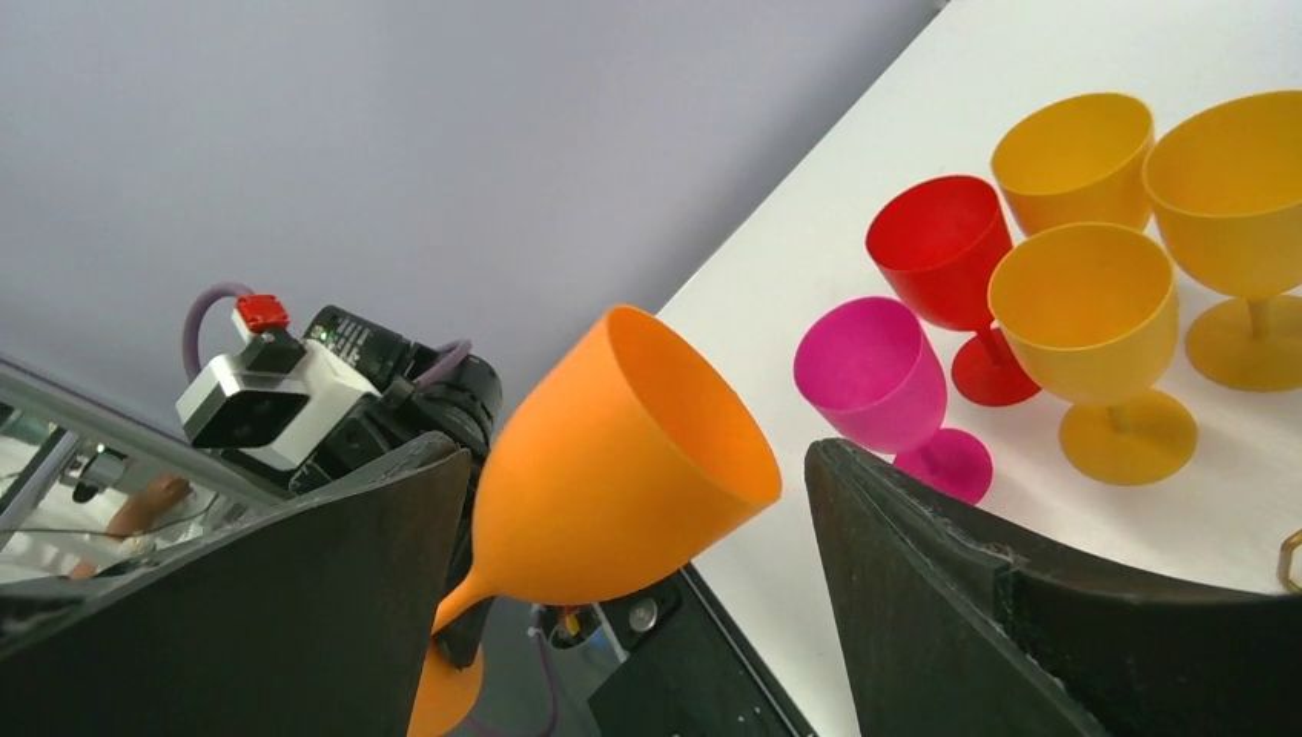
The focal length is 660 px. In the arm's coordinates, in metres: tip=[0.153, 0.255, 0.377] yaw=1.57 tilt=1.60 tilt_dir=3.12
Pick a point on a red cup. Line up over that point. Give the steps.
Red cup: at (937, 238)
Where the gripper would land: below the image
Offset right in the image ≈ 0.068 m
Offset up in the image ≈ 0.284 m
Image right, in the arm's axes = (cos(yaw), sin(yaw)) = (cos(1.57), sin(1.57)) = (0.001, 1.000)
Image up, in the arm's axes = (-sin(yaw), cos(yaw)) = (-1.000, 0.001)
Move = offset right * image right + offset up * image up = 0.068 * (0.001, 1.000) + 0.284 * (-1.000, 0.001) = (-0.284, 0.068) m
Goal = tip + move = (0.153, 0.255) + (-0.284, 0.068) = (-0.131, 0.323) m
Length of the move = sqrt((-0.284)^2 + 0.068^2) = 0.292 m
Lined up to begin with (within 0.02 m)? 0.292 >= 0.02, so no
